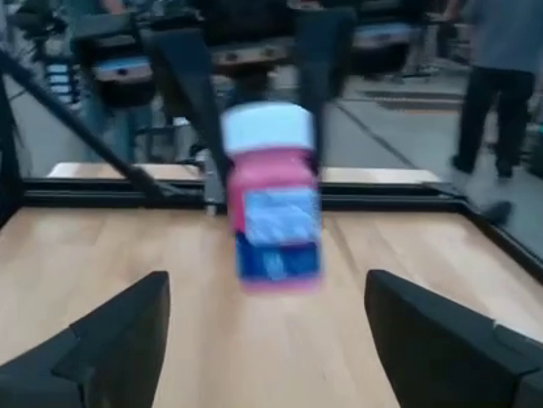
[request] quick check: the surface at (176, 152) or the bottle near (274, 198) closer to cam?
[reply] bottle near (274, 198)
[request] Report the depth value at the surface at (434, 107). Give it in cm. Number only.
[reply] 522.6
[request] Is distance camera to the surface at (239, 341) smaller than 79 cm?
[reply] yep
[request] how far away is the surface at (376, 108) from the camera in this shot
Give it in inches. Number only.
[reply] 202.6
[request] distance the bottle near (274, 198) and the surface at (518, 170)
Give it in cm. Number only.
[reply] 390.2
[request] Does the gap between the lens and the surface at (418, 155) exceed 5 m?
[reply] nope
